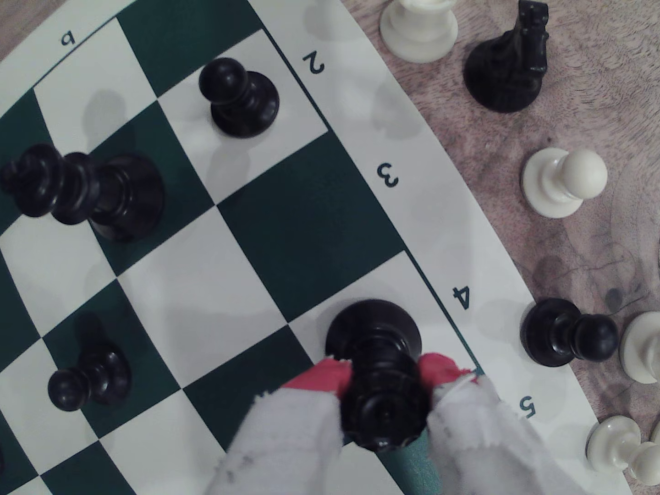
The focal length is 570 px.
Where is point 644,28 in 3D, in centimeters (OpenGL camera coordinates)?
(9.9, 7.2, -14.2)

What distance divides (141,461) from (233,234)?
0.08 meters

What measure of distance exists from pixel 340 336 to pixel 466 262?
38 mm

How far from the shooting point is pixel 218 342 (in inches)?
5.98

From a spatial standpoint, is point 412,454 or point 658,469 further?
point 412,454

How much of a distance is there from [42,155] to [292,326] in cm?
8.1

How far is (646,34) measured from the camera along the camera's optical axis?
14.2 cm

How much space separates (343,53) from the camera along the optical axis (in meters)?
0.15

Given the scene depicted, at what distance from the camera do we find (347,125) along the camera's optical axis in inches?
5.87

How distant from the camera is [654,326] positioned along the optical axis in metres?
0.14

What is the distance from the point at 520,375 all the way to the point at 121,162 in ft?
0.41

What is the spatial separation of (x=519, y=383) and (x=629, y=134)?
0.08m

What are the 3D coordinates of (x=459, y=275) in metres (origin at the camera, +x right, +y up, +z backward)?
(0.034, -0.007, -0.147)

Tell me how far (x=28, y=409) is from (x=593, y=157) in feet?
0.61

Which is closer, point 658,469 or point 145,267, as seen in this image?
point 658,469

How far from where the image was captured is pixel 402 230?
0.485 feet

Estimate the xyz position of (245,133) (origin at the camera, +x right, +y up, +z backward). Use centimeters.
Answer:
(-2.3, 3.1, -14.8)

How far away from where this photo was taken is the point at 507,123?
14.7 cm

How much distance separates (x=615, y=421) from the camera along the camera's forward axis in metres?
0.14

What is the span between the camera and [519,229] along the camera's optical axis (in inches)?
5.76
